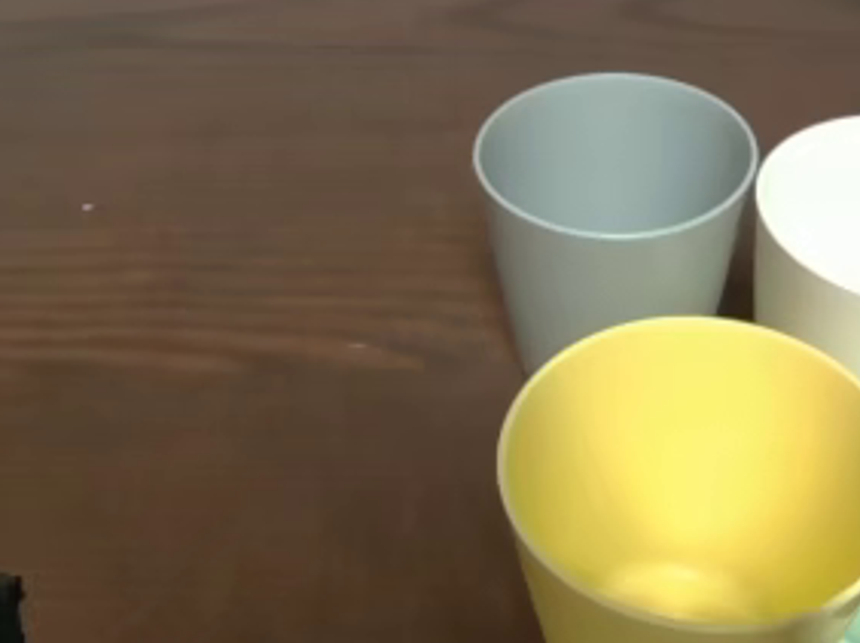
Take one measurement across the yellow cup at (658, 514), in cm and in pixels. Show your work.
Actual size ≈ 7.2 cm
Edges: (506, 419), (842, 630)
Size in pixels = √((842 - 506)² + (630 - 419)²) = 397 px
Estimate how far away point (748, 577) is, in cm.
24.9
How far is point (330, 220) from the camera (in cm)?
38.8
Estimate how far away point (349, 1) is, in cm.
53.3
